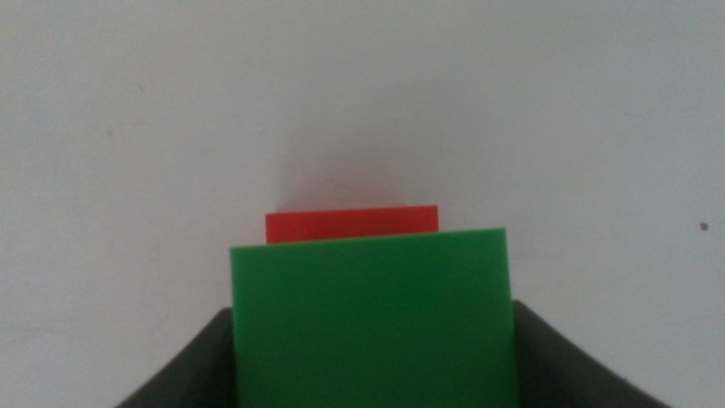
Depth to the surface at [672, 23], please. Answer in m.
Somewhere near 0.218 metres.
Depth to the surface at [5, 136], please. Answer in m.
Somewhere near 0.195 metres.
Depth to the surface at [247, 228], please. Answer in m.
Somewhere near 0.201 metres.
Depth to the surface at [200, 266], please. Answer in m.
Somewhere near 0.200 metres.
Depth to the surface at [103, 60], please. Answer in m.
Somewhere near 0.199 metres.
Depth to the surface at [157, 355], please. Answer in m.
Somewhere near 0.198 metres.
